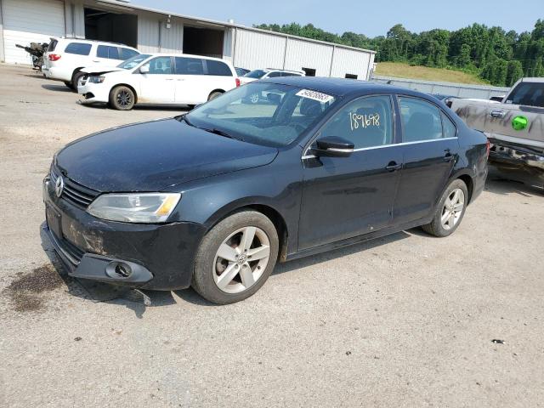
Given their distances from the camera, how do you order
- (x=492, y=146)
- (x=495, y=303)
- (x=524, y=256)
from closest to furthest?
(x=495, y=303) < (x=524, y=256) < (x=492, y=146)

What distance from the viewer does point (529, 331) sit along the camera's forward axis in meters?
3.47

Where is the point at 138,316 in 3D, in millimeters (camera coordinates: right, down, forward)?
(-915, 770, 3100)

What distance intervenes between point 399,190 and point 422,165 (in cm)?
40

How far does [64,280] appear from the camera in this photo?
342cm

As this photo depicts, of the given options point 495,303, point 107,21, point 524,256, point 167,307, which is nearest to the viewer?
point 167,307

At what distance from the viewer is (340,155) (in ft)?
11.7

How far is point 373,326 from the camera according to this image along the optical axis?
3320mm

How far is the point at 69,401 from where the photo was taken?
231cm

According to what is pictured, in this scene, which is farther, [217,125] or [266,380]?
[217,125]

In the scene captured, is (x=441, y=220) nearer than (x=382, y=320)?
No

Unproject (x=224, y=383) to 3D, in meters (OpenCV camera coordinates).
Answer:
(-0.27, 1.02, 2.57)

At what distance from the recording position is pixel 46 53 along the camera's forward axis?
16.8 metres

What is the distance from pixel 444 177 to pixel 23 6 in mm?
29649

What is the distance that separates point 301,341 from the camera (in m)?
3.04

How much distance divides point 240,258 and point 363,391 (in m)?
1.23

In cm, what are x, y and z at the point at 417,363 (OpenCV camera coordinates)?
(95, 104, 295)

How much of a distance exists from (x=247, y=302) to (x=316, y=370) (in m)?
0.86

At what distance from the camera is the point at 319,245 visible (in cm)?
383

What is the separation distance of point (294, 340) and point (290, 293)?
0.63 meters

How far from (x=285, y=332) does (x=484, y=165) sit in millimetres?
3840

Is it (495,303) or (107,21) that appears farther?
(107,21)

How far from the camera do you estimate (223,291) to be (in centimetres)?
329
